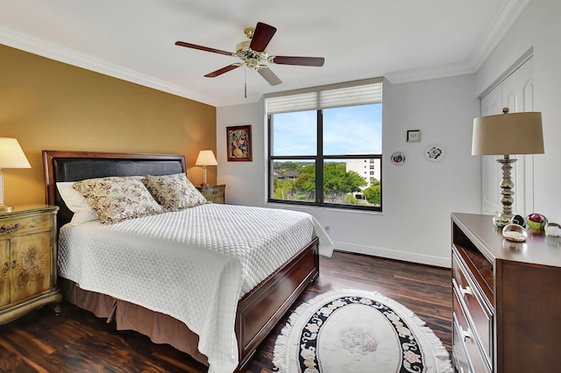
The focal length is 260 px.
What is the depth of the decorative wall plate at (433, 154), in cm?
326.0
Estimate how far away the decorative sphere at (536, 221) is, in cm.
127.1
